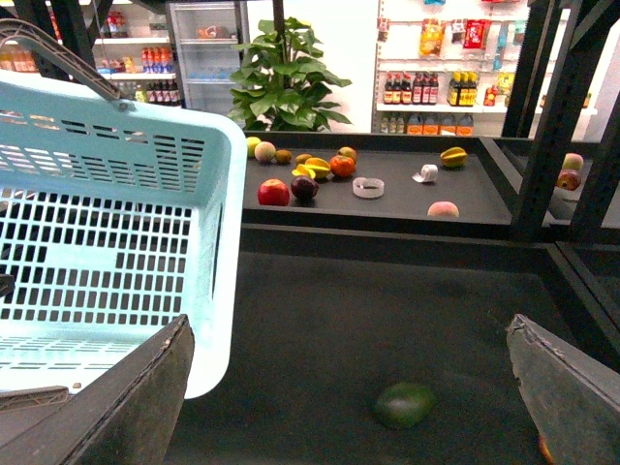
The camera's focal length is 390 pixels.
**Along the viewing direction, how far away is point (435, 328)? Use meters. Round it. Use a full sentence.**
From the lens, point (435, 328) is about 0.71 metres away.

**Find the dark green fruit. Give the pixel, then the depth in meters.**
(405, 404), 0.53 metres

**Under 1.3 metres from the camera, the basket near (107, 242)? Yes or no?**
Yes

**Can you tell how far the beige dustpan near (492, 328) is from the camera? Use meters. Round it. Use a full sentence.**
I can't answer that: there isn't a beige dustpan in the photo.

